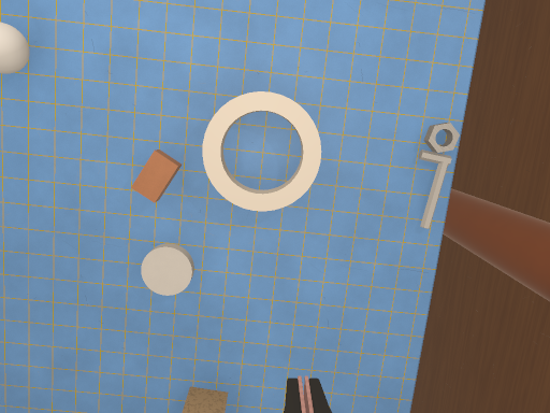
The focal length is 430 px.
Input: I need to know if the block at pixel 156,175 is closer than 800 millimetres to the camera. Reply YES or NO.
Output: YES
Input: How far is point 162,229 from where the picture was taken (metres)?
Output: 0.430 metres
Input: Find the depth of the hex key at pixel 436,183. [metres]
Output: 0.415 metres
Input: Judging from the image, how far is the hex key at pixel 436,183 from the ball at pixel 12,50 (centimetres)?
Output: 39.9 centimetres
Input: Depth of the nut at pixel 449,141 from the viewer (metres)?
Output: 0.407 metres
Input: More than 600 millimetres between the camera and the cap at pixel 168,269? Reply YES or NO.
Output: NO
